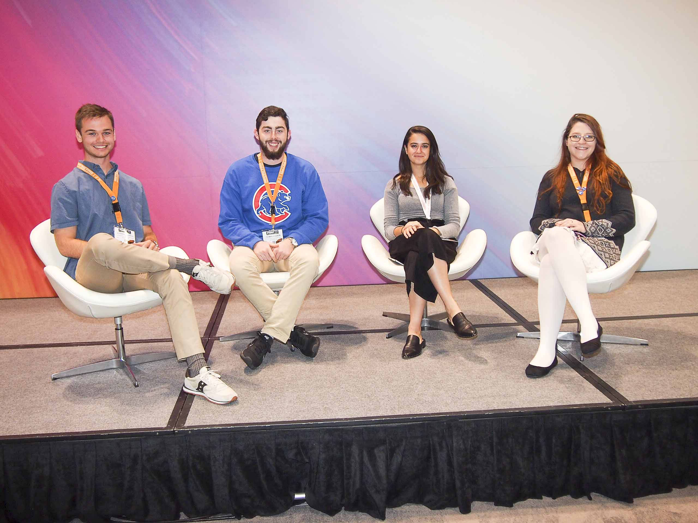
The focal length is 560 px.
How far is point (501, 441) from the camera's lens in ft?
7.55

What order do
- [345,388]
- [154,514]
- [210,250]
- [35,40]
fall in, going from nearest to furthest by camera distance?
[154,514] → [345,388] → [210,250] → [35,40]

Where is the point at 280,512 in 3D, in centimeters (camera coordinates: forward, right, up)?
(226, -28, -102)

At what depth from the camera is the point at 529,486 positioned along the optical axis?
91.1 inches

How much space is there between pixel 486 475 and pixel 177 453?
49.4 inches

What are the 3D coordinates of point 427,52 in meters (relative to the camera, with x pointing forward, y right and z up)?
(4.38, 0.62, 1.63)

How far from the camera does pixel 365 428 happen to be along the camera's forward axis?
2.27 meters

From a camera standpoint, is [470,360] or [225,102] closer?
[470,360]

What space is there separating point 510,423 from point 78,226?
2.27 m

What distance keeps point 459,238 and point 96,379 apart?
117 inches

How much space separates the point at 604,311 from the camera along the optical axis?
12.2 ft

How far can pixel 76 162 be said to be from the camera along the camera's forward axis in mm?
4316

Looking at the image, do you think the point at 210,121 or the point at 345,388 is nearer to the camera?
the point at 345,388

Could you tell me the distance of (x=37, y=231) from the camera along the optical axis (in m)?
2.85

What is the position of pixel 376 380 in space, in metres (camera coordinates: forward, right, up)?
(2.72, 0.13, -0.58)

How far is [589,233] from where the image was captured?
2984 millimetres

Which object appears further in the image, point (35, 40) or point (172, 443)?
point (35, 40)

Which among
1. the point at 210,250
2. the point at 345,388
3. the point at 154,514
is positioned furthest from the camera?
the point at 210,250

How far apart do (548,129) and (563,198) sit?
5.34 ft

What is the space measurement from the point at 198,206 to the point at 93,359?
171 centimetres

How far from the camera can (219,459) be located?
2.23 metres

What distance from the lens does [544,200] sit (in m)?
3.21

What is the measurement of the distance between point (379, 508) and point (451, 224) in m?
1.70
